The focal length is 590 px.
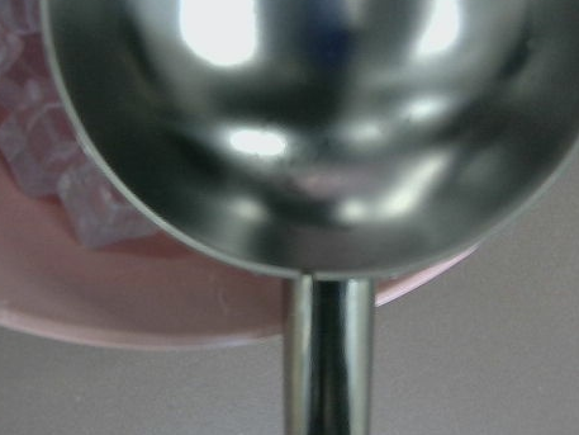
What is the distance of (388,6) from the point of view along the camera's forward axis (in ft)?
0.34

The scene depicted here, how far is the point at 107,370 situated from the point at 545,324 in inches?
7.06

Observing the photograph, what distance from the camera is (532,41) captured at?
105 millimetres

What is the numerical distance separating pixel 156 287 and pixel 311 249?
0.06m

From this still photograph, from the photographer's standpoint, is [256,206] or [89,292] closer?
[256,206]

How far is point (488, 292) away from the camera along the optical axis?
0.801ft

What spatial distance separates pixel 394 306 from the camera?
0.23 m

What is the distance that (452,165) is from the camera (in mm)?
106

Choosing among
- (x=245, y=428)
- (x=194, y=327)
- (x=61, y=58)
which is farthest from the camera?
(x=245, y=428)

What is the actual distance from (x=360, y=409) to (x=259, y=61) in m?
0.06

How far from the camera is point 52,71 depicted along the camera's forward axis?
9.6 cm

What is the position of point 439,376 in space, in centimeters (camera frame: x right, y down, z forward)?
(6.1, 6.5, 24.8)

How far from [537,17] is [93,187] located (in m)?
0.12

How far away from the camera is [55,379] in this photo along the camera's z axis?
0.21 m

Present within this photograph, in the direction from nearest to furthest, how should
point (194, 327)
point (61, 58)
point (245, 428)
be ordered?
point (61, 58) → point (194, 327) → point (245, 428)

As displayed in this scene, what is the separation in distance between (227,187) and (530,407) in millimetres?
216

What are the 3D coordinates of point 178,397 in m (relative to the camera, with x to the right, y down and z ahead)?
(-0.041, 0.067, 0.220)

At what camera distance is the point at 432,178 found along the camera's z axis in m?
0.11

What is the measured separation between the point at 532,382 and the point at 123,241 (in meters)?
0.19

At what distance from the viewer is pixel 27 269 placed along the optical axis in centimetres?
14.4

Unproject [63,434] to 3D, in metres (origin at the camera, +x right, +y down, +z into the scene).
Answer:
(-0.081, 0.078, 0.212)

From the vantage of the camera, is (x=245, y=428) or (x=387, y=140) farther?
(x=245, y=428)

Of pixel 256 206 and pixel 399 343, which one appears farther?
pixel 399 343
